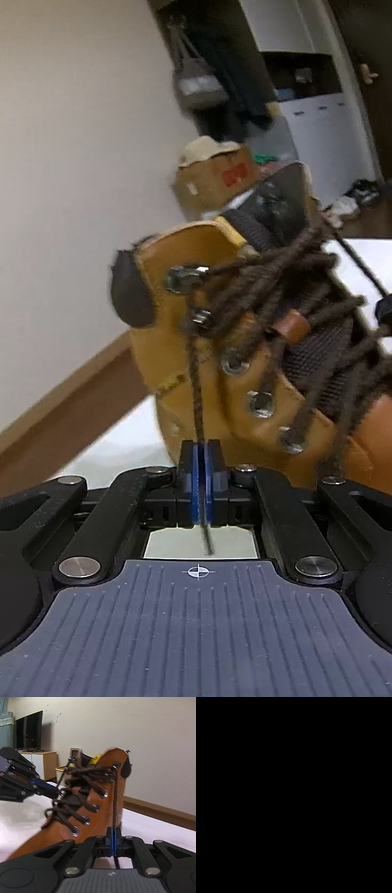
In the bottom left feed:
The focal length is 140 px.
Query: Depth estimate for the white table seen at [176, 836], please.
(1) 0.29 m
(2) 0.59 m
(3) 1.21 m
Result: 1
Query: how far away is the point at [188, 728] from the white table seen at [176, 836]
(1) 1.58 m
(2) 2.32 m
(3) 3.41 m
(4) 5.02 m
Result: 1
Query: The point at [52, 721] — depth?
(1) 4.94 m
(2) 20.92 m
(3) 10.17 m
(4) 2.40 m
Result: 4
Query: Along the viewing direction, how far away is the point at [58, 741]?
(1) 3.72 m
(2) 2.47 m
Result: 2
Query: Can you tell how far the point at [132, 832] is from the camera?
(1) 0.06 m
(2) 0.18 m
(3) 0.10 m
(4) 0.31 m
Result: 4
